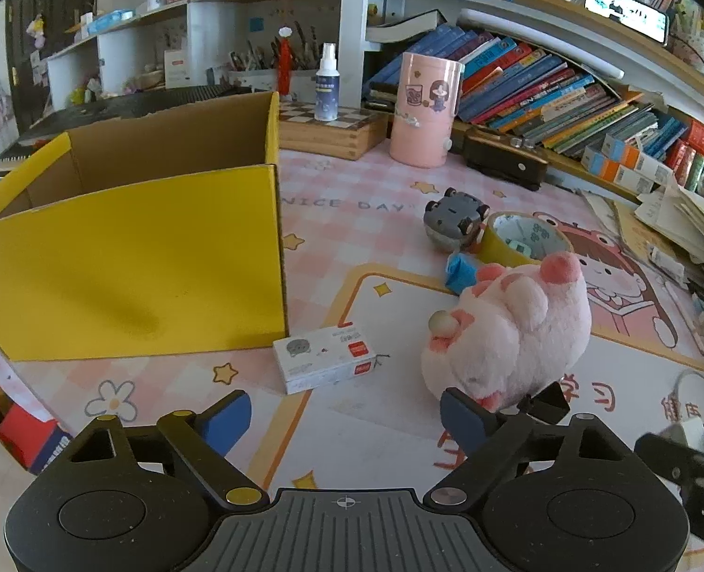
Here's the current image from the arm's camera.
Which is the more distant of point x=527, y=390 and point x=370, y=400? point x=370, y=400
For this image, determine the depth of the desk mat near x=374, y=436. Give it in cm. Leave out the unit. 17.5
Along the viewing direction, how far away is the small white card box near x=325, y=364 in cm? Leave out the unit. 19.2
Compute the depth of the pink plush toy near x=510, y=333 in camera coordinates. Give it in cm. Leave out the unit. 15.9
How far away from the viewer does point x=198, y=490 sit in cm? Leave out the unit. 6.0
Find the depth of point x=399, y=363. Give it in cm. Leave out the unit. 21.4
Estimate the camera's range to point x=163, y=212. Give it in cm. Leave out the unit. 13.9
